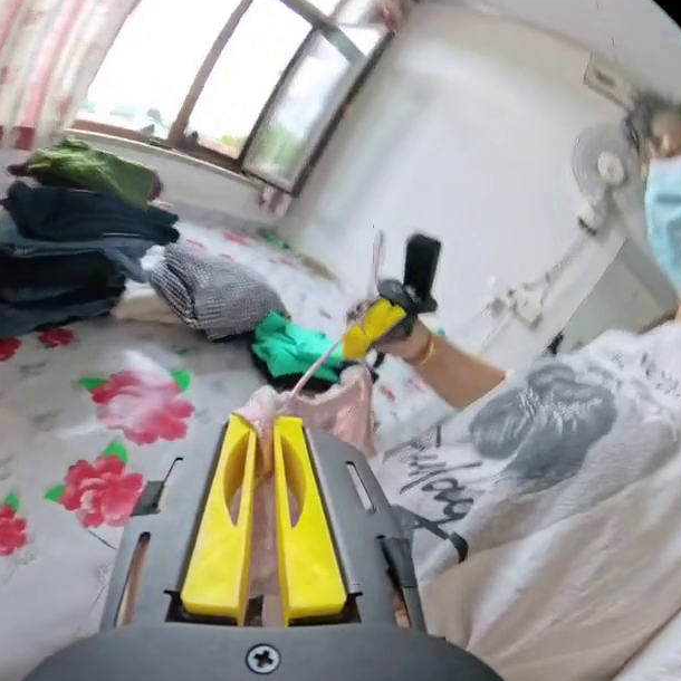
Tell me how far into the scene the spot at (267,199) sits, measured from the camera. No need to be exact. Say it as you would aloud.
two hundred thirty-eight centimetres

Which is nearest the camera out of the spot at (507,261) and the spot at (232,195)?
the spot at (507,261)

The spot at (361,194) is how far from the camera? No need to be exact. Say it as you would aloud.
two hundred twenty-three centimetres

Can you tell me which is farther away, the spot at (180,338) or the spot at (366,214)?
the spot at (366,214)

